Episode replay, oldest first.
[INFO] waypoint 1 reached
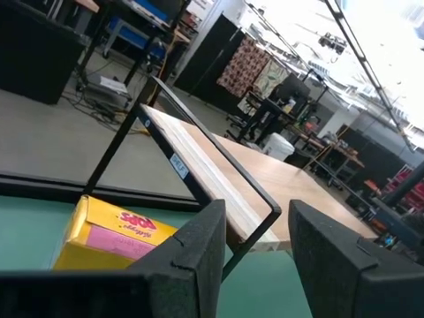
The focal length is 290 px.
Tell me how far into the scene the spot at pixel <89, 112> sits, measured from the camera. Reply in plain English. I'd estimate 10 feet.
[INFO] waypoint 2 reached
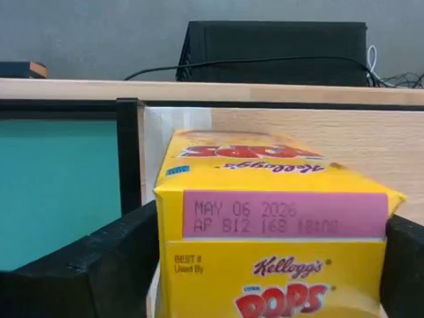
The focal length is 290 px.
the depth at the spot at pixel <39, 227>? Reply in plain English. Roughly 1 foot from the viewpoint.
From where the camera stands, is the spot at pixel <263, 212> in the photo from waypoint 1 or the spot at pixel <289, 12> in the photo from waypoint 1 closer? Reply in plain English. The spot at pixel <263, 212> in the photo from waypoint 1 is nearer.
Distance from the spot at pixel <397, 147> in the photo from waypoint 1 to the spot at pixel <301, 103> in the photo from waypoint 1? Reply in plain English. approx 5 feet
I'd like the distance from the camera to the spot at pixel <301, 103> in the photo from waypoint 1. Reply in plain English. I'd say 14 feet.
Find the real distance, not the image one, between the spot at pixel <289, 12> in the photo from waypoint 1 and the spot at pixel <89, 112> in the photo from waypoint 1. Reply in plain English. 12 feet
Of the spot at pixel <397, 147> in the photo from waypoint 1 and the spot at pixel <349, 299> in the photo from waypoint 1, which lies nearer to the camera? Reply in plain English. The spot at pixel <349, 299> in the photo from waypoint 1.
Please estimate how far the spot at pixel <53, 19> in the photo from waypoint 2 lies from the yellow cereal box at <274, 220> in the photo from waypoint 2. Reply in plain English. Just about 4 feet.
